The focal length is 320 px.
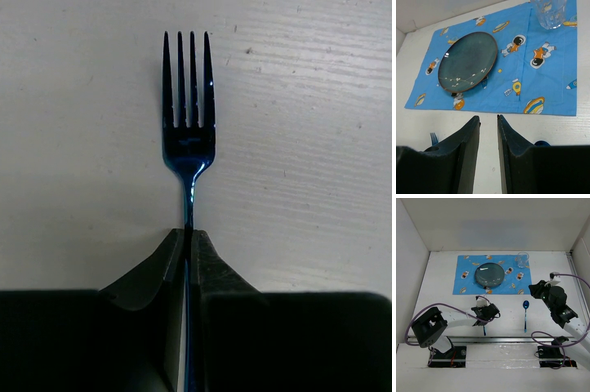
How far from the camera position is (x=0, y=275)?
0.518 ft

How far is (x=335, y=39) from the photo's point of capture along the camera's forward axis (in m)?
0.14

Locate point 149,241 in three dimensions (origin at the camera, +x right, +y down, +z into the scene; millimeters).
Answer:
(-22, 22, 154)

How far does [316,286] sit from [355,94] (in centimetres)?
9.3

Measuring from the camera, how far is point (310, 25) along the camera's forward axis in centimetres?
13.9

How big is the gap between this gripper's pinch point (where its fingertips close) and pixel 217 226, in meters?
0.01

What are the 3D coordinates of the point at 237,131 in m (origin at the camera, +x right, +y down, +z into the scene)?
(0.019, -0.029, 0.146)

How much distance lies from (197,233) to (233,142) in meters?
0.04

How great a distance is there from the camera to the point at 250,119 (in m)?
0.14

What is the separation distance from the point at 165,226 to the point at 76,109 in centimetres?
6.7

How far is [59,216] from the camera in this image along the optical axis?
0.15 metres

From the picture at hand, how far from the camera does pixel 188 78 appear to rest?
0.463ft

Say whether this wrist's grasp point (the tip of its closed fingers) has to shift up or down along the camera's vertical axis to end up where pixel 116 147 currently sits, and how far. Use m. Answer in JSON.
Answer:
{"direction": "up", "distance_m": 0.041}

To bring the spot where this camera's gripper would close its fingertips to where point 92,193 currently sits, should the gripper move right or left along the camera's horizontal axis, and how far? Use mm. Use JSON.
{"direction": "left", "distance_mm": 45}

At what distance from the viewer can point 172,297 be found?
0.09 meters

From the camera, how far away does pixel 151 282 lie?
0.277ft

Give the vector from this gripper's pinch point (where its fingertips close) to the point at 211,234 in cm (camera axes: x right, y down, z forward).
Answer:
(1.2, 0.0, 0.4)

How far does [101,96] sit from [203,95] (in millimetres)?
47

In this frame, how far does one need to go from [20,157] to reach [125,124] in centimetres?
5.2

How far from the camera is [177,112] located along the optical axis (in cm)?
14.1

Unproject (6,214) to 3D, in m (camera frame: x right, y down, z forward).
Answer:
(-0.091, 0.009, 0.153)
